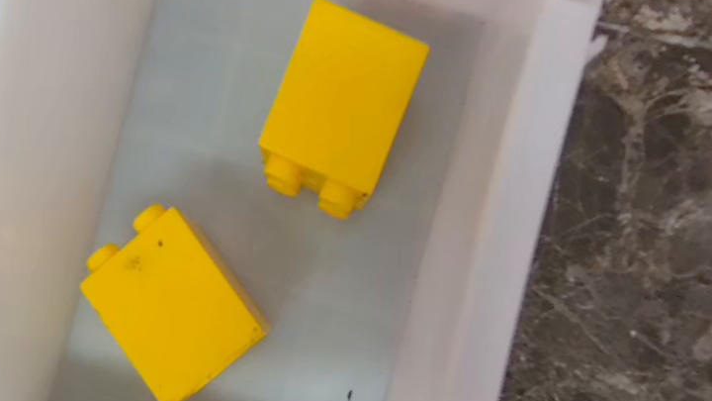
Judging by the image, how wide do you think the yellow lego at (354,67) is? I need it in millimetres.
31 millimetres.
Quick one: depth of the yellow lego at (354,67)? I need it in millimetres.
169 millimetres.
